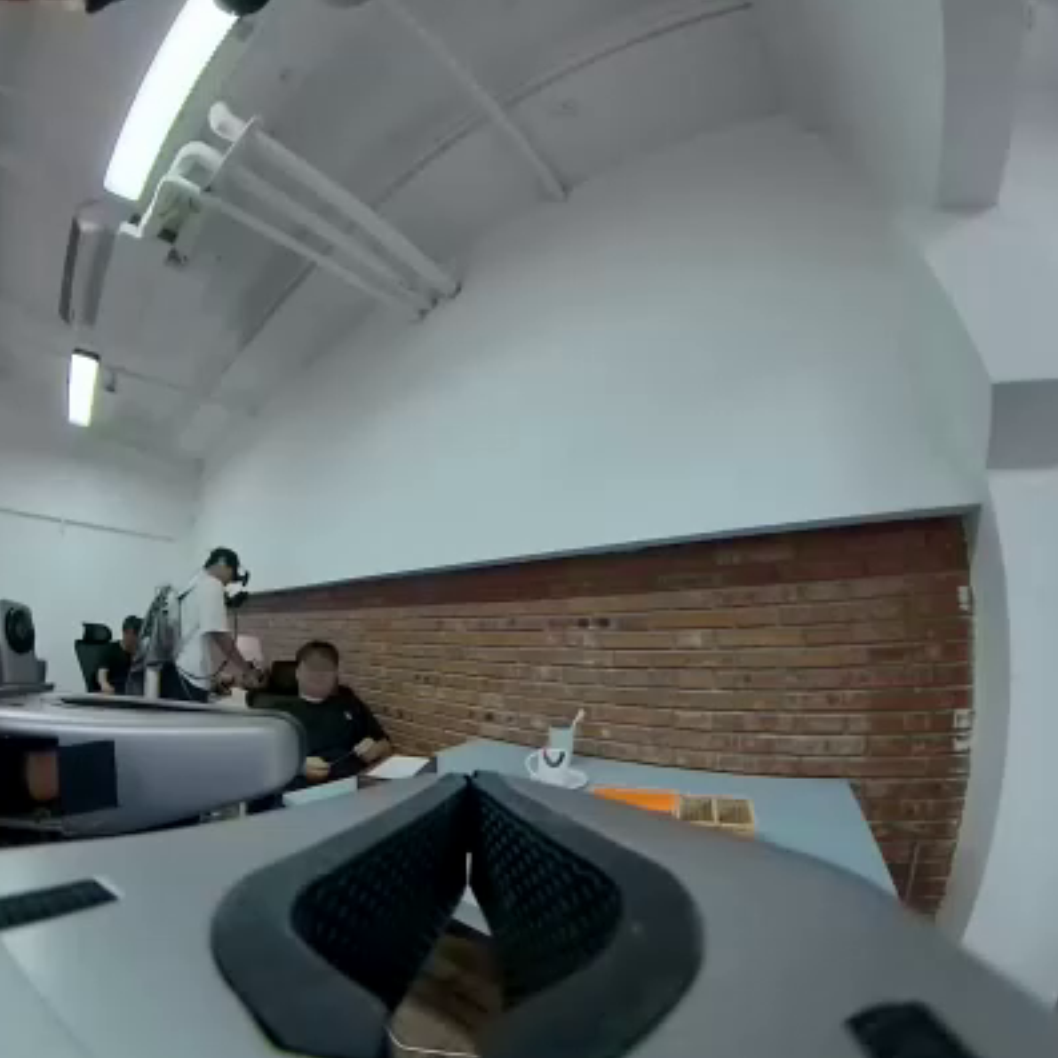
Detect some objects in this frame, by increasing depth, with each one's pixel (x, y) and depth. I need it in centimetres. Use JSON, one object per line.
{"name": "white table", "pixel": [822, 819], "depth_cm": 60.4}
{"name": "white cup", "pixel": [552, 766], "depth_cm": 94.0}

